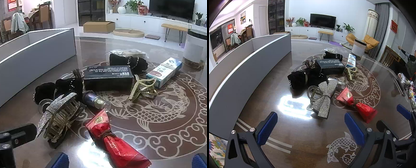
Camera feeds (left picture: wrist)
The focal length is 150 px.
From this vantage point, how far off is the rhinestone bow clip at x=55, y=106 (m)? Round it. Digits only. 0.22
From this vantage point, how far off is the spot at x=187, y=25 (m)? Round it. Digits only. 2.22
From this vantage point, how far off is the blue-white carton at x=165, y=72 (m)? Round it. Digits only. 0.34
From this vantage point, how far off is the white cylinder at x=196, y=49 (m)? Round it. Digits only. 0.39
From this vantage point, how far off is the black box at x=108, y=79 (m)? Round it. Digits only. 0.31
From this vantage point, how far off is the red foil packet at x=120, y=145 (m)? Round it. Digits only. 0.18
